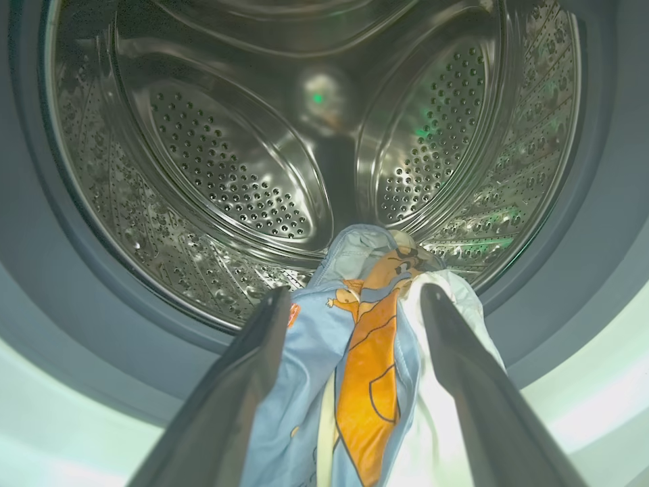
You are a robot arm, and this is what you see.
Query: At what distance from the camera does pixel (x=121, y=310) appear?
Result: about 0.206 meters
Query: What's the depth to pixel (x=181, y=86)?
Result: about 0.432 meters
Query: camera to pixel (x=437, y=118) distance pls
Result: about 0.464 meters
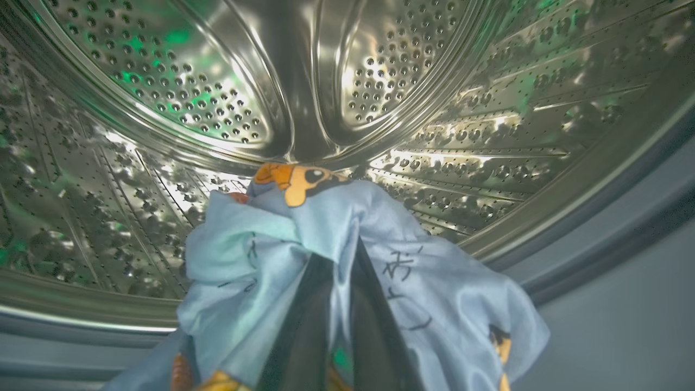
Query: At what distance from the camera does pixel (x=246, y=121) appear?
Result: about 0.370 meters
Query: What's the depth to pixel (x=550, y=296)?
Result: about 0.118 meters
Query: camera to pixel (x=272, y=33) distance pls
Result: about 0.286 meters
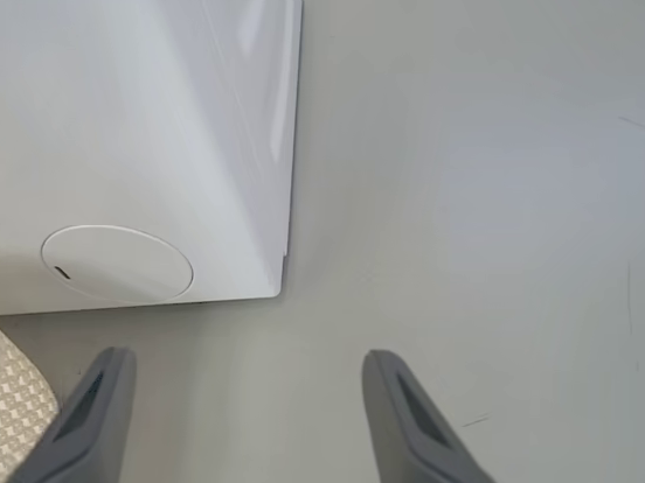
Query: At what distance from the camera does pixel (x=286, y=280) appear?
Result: about 0.457 meters
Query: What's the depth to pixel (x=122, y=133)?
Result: about 0.287 meters
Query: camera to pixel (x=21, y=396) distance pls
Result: about 0.356 meters
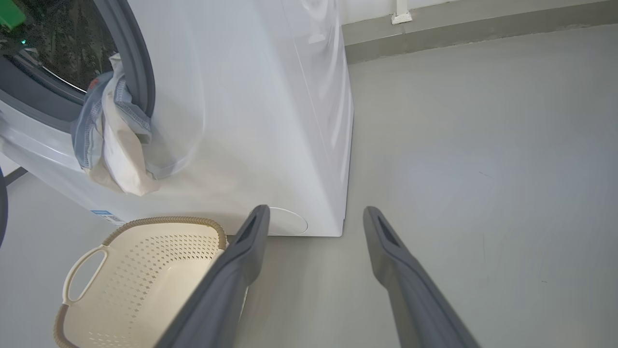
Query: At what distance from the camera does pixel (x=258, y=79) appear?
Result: about 0.218 meters
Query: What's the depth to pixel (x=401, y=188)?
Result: about 0.498 meters
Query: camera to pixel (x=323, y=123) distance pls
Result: about 0.338 meters
